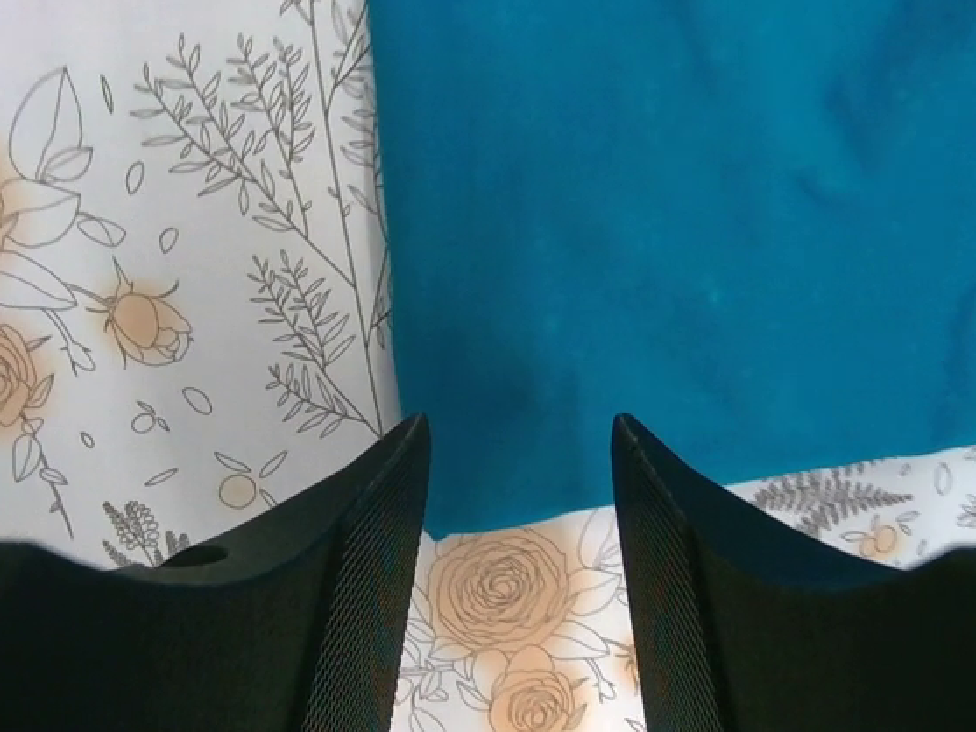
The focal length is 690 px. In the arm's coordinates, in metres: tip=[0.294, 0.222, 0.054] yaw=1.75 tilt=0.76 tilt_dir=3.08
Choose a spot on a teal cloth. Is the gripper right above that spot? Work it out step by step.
Teal cloth: pixel (736, 174)
Spot straight below the gripper: (496, 401)
Error right in the picture ≈ 0.059 m
Error up in the picture ≈ 0.057 m
Picture right, in the arm's axes = (cos(yaw), sin(yaw)) = (cos(1.75), sin(1.75)) = (-0.178, 0.984)
Picture up, in the arm's axes = (-sin(yaw), cos(yaw)) = (-0.984, -0.178)
Move = error right × picture right + error up × picture up = 0.059 × (-0.178, 0.984) + 0.057 × (-0.984, -0.178) = (-0.067, 0.048) m
Goal = tip + move = (0.294, 0.222) + (-0.067, 0.048) = (0.227, 0.270) m
Distance to move = √((-0.067)² + 0.048²) = 0.082 m
Lined up (within 0.02 m)? 0.082 ≥ 0.02, so no
